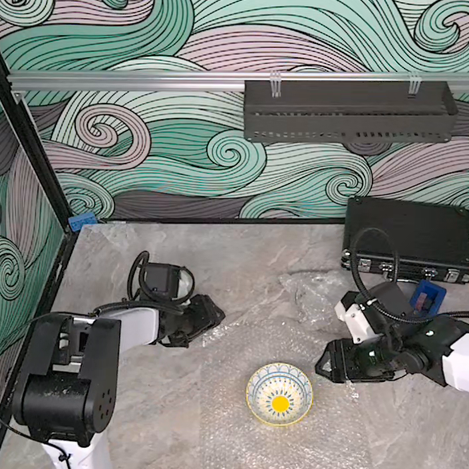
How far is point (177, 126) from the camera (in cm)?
108.1
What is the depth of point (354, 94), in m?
0.977
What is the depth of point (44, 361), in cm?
53.7
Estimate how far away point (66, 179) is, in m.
1.187
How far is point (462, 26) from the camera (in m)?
0.910
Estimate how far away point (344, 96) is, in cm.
97.9
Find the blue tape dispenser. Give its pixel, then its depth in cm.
(427, 296), 100.7 cm
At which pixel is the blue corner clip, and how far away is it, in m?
(76, 223), 1.244 m
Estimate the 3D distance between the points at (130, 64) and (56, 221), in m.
0.478
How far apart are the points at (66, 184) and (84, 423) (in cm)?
83.4
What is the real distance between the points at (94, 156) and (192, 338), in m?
0.519
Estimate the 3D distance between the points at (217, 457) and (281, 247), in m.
0.519
